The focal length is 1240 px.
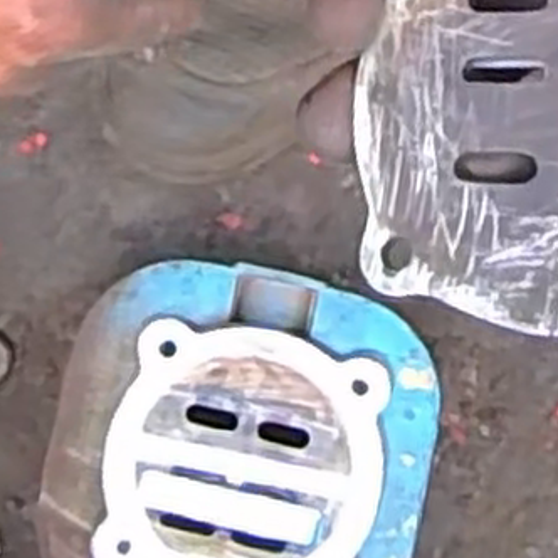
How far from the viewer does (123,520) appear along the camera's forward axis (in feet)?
1.299

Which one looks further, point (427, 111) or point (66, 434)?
point (66, 434)

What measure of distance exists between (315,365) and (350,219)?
0.272ft

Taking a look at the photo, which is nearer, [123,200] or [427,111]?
[427,111]

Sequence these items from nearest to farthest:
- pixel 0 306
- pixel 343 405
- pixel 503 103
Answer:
pixel 503 103
pixel 343 405
pixel 0 306

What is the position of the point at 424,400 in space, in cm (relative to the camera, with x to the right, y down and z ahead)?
(4.7, 3.9, 40.5)

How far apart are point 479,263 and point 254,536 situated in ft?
0.592

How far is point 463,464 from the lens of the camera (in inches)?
17.48

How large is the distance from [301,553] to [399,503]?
36mm

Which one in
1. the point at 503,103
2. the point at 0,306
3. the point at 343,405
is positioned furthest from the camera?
the point at 0,306

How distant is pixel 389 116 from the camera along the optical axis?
9.84 inches

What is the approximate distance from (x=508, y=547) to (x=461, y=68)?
24.4 centimetres

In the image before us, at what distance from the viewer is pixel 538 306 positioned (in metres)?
0.235

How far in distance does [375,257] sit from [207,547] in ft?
0.570

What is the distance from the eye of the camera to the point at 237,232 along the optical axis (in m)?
0.457

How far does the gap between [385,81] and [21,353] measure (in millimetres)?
244

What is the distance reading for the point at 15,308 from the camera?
0.458 meters

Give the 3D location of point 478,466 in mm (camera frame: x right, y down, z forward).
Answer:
(71, 66, 444)

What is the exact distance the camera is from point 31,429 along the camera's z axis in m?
0.450

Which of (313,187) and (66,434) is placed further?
(313,187)

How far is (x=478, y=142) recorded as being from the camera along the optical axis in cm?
24.1

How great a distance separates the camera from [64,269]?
45.9 cm

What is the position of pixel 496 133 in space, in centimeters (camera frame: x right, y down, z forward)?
(4.2, -2.8, 23.9)
